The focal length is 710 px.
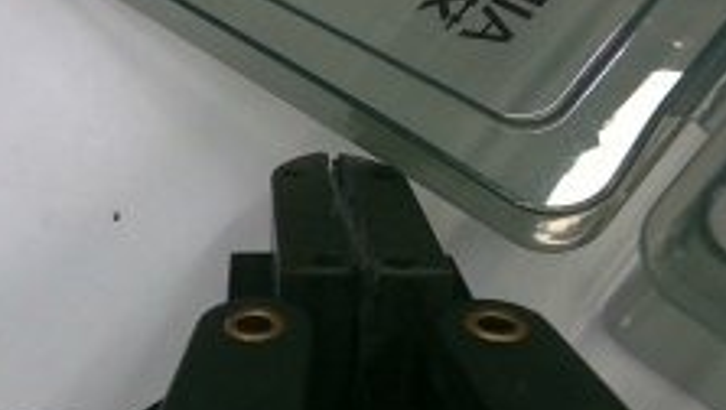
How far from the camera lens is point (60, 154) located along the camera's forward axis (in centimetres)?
12.3

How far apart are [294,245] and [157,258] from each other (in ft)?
0.122

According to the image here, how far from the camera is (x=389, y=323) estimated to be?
0.274 feet

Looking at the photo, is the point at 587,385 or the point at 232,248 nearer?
the point at 587,385

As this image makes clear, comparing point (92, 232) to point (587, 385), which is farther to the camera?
point (92, 232)

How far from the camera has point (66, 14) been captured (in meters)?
0.135

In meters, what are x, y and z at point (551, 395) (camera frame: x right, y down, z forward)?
(0.017, 0.018, 0.067)

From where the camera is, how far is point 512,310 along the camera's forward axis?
0.082m

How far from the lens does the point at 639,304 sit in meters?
0.106

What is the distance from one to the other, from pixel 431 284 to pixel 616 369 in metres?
0.038

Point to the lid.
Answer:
(359,1)

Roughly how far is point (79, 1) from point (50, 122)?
0.087ft

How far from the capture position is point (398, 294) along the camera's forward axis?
0.083m

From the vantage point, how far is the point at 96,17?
5.27 inches

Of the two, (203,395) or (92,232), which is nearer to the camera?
(203,395)

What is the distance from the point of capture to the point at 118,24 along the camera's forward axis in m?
0.133

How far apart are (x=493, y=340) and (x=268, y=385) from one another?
0.081ft

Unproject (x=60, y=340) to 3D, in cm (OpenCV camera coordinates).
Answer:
(-5.0, 2.2, 11.0)
